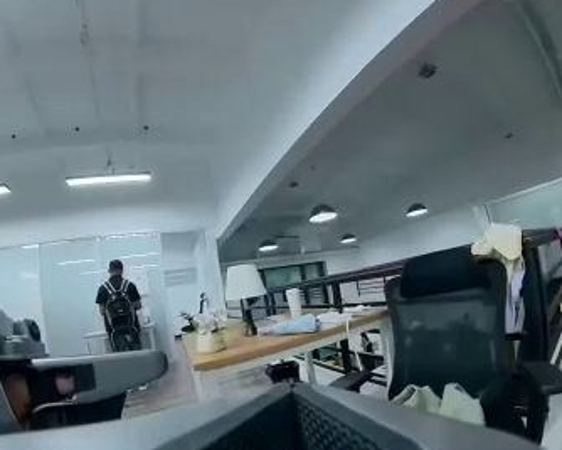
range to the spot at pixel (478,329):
0.73 m.
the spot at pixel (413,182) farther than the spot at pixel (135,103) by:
2.54 m.
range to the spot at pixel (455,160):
4.92 m.
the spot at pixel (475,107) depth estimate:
3.48 m.
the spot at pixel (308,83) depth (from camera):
1.96 m.
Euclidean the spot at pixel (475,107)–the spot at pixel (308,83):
3.45 m.
